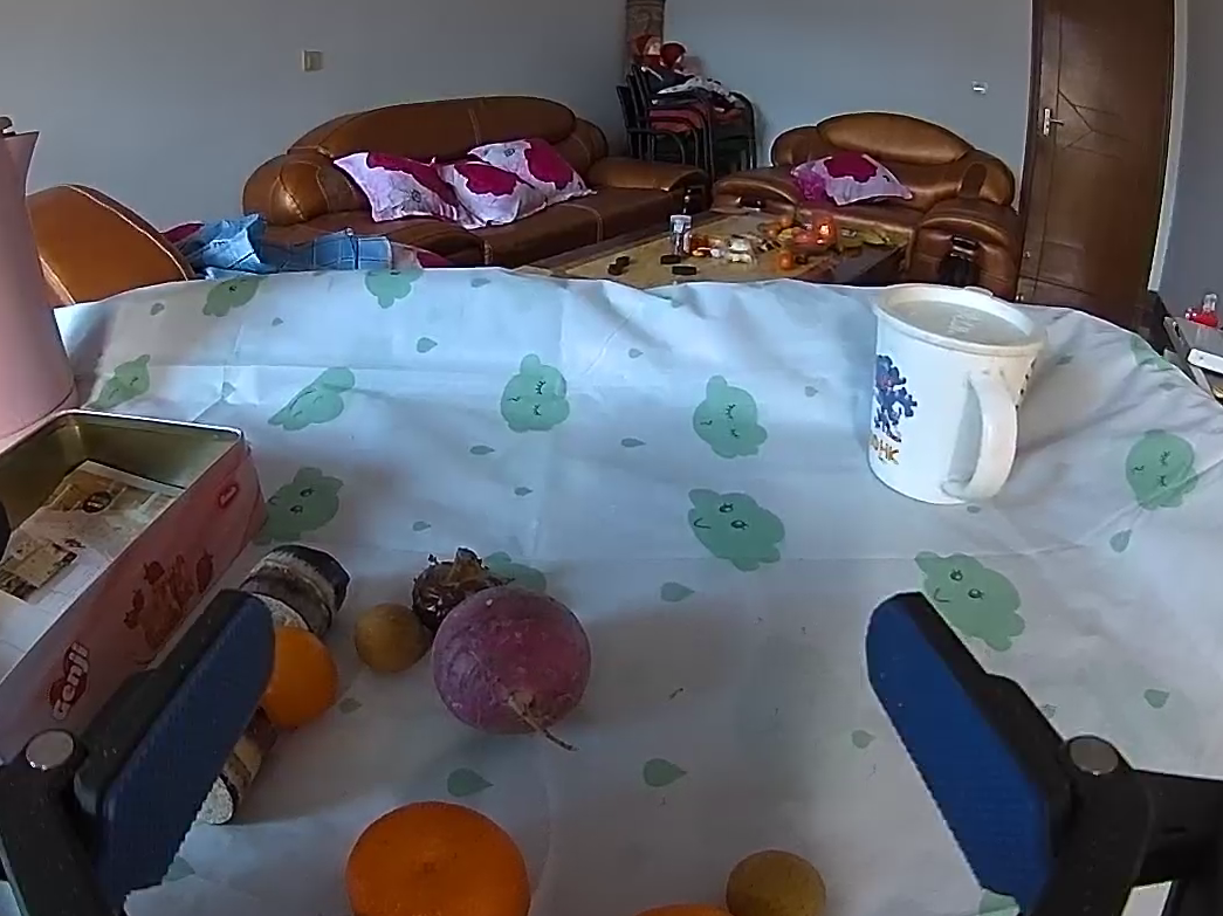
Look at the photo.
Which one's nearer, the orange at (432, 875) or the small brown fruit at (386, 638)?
the orange
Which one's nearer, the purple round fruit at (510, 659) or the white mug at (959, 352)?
the purple round fruit
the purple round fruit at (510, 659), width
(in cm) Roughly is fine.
5 cm
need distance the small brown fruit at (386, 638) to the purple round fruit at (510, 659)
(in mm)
61 mm
